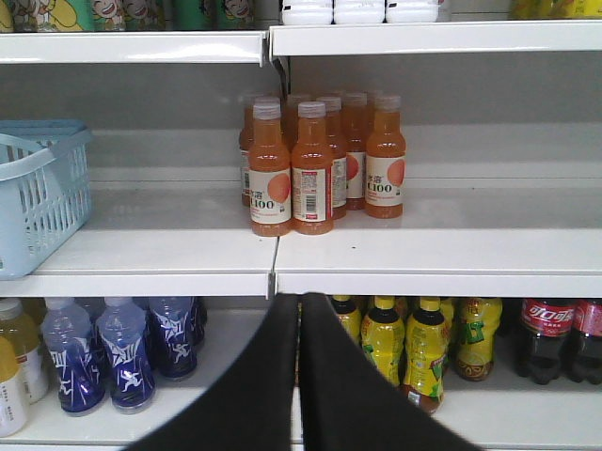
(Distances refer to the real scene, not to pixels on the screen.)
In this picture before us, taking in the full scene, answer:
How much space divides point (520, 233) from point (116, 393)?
69.1cm

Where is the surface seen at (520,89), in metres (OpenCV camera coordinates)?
(0.404, -0.223, 0.853)

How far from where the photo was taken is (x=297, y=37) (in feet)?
1.632

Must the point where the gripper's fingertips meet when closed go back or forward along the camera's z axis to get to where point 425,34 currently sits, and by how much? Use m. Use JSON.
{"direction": "forward", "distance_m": 0.368}

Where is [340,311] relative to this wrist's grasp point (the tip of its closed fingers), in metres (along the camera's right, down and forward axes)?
(0.065, 0.131, 0.626)

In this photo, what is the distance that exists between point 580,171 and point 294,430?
2.314ft

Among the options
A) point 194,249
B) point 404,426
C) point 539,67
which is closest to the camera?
point 404,426

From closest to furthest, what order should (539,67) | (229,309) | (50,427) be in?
(50,427)
(539,67)
(229,309)

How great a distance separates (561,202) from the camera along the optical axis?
82.8 centimetres

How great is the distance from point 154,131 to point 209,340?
435 mm

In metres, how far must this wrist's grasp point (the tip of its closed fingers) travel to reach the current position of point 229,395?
0.049

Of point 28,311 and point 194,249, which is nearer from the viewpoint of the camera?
point 194,249

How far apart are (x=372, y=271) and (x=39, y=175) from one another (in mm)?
452

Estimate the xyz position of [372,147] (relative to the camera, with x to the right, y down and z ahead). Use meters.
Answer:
(0.118, -0.102, 0.745)

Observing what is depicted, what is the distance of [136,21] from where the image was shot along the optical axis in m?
0.675

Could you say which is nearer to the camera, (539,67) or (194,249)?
(194,249)

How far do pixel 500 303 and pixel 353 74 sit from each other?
0.482 m

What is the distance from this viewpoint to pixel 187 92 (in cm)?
87.6

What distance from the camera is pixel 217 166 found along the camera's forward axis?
0.920 meters

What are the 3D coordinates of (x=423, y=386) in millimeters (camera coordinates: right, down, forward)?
(197, 278, 741)

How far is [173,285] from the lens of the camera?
0.617 metres

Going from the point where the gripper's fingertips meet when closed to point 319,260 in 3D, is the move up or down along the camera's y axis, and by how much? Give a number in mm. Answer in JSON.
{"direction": "down", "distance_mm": 38}

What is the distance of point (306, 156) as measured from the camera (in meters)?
0.680

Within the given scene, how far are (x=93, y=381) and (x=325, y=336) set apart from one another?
810 mm

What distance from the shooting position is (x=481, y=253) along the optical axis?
2.130ft

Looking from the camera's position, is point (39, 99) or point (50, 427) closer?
point (50, 427)

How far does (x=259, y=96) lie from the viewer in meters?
0.819
